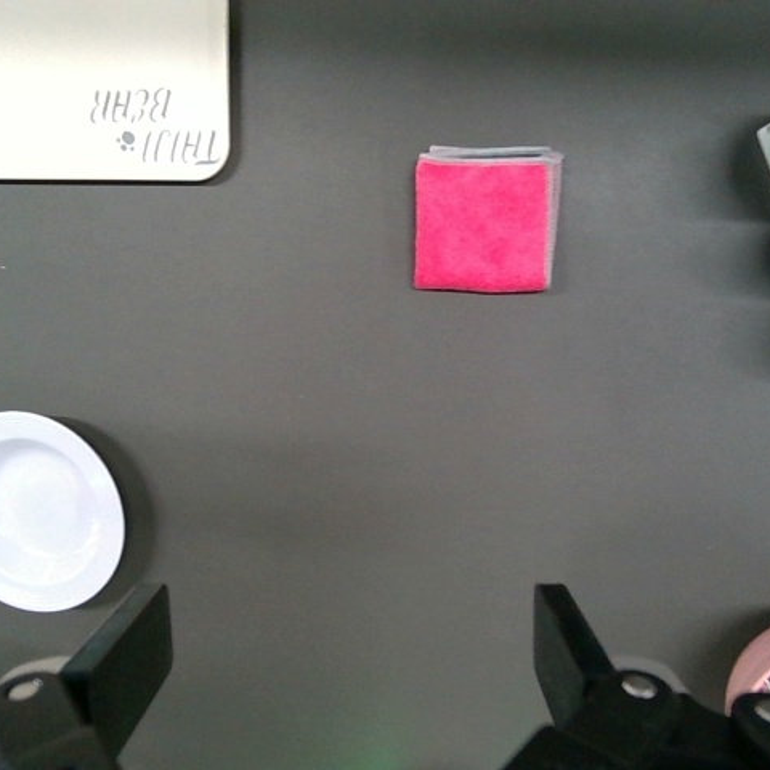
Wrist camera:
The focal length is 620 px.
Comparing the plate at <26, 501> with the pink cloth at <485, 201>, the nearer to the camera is the pink cloth.
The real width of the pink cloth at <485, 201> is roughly 11.7 centimeters.
